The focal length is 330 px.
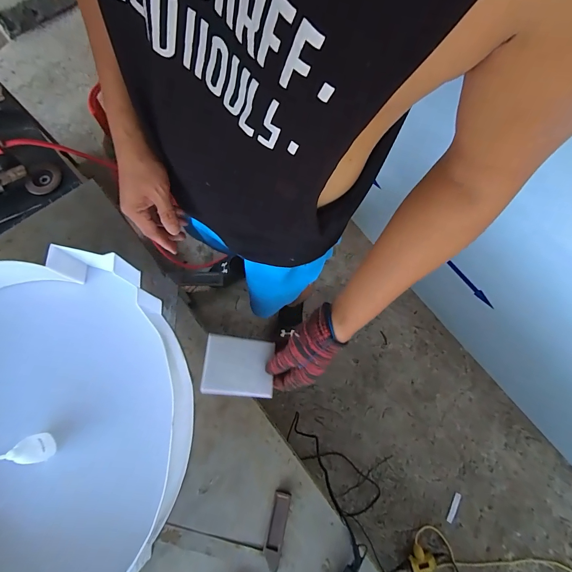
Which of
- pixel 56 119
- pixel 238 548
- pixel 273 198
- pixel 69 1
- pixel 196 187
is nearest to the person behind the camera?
pixel 273 198

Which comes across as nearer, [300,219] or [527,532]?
[300,219]

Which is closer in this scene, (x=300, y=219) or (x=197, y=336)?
(x=300, y=219)

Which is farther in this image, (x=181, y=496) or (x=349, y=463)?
(x=349, y=463)

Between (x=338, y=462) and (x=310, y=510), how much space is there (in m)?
0.786

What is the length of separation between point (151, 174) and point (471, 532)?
153.7 centimetres

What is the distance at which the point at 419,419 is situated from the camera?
126.6cm

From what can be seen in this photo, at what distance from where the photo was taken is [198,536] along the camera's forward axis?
52.4 cm

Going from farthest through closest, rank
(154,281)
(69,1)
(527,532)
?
(69,1), (527,532), (154,281)

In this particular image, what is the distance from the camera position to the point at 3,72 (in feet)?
6.274

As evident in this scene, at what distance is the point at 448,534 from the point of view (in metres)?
1.177

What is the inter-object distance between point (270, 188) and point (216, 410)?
423 millimetres

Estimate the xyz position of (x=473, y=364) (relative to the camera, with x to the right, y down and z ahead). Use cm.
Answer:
(77.2, 32.4, 134.7)

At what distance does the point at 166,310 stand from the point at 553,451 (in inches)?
59.65

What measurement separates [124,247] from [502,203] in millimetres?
644

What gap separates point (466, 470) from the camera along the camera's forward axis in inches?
48.97

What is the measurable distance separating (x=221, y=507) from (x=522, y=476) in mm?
1287

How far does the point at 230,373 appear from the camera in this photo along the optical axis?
0.478 meters

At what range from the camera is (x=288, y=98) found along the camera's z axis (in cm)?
22.8

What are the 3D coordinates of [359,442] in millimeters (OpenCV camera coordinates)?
(282, 601, 1258)

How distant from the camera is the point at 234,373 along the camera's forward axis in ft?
1.574

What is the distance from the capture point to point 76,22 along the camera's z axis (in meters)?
1.952

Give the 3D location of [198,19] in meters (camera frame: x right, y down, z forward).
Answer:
(-0.061, -0.185, 0.228)
